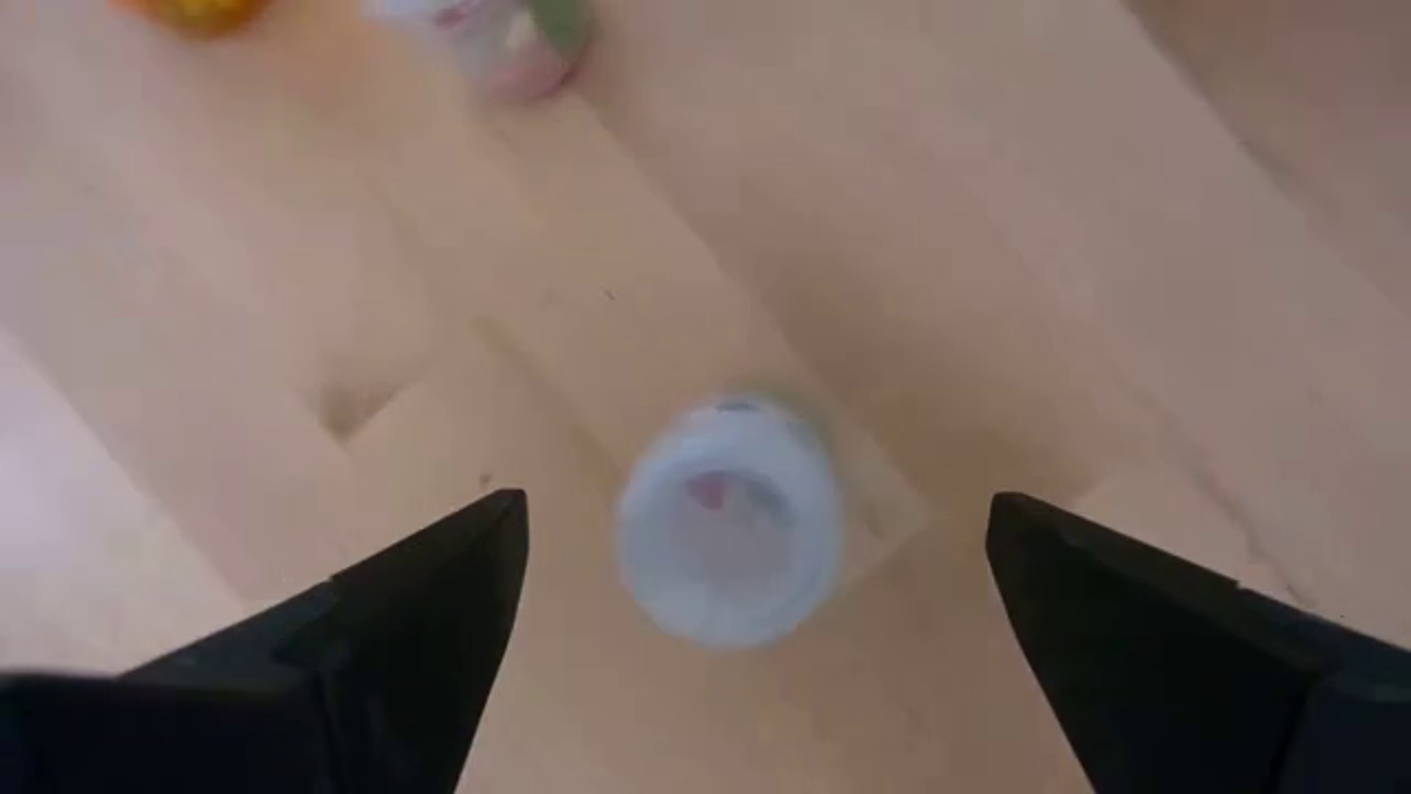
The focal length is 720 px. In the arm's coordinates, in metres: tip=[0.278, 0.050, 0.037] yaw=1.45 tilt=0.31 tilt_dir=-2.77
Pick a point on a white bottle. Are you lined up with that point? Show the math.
White bottle: at (733, 503)
Going straight down, the gripper lands at: (775, 503)
Error right in the picture ≈ -0.007 m
Error up in the picture ≈ -0.001 m
Picture right, in the arm's axes = (cos(yaw), sin(yaw)) = (cos(1.45), sin(1.45)) = (0.121, 0.993)
Picture up, in the arm's axes = (-sin(yaw), cos(yaw)) = (-0.993, 0.121)
Move = error right × picture right + error up × picture up = -0.007 × (0.121, 0.993) + (-0.001) × (-0.993, 0.121) = (0.000, -0.007) m
New position = tip + move = (0.278, 0.050) + (0.000, -0.007) = (0.278, 0.043) m
Distance to move = √(0.000² + (-0.007)²) = 0.007 m
Lined up (within 0.02 m)? 0.007 < 0.02, so yes
